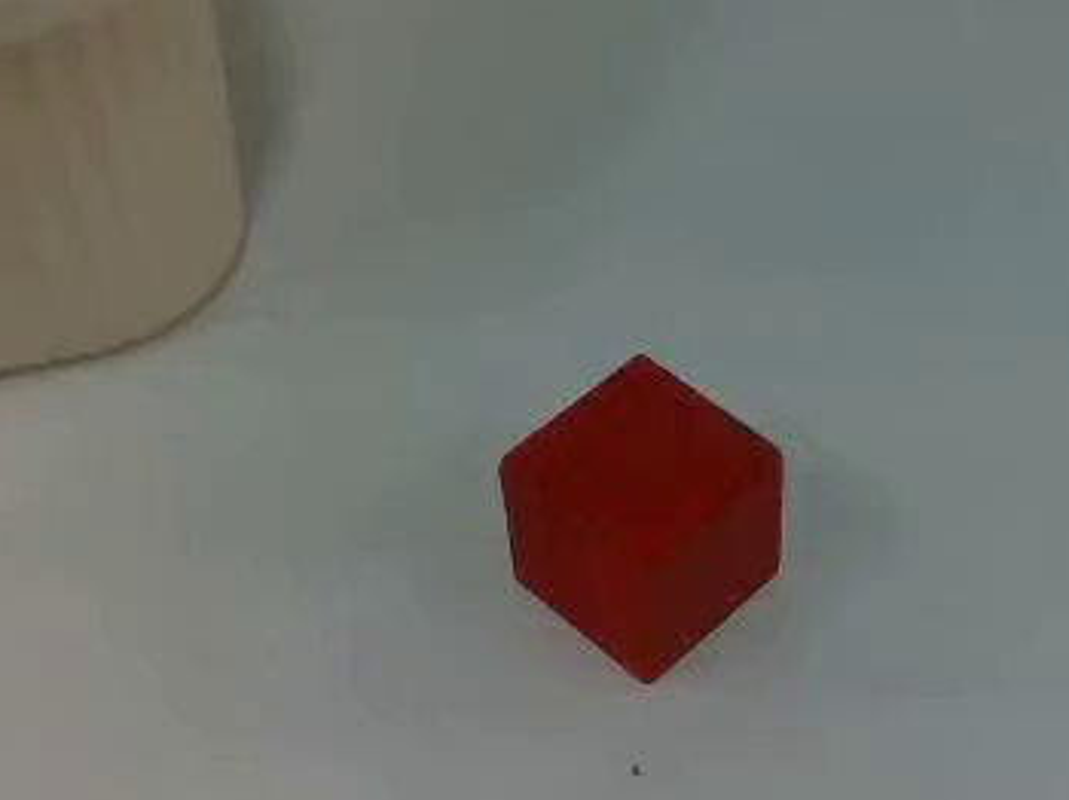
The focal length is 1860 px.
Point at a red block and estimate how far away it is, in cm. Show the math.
Position in the image: (645, 496)
Edges: (551, 605), (735, 421)
Apparent span = sqrt((735 - 551)^2 + (605 - 421)^2) = 260 px
Physical span: about 6.7 cm
Depth = focal length * physical span / apparent span = 1860 * 6.7 / 260 = 47.9 cm
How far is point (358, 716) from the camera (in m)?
0.46
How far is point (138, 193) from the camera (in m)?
0.49
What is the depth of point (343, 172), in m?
0.59
